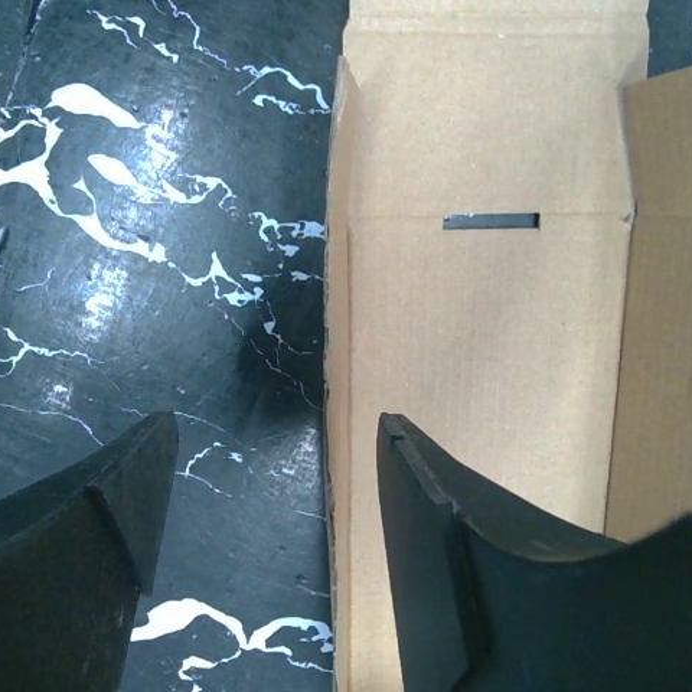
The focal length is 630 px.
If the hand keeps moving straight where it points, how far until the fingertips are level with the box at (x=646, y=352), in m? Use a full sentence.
The gripper's remaining advance to be level with the box at (x=646, y=352) is 0.037m.
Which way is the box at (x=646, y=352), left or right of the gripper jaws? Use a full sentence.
To line up with the box at (x=646, y=352), the gripper must shift right.
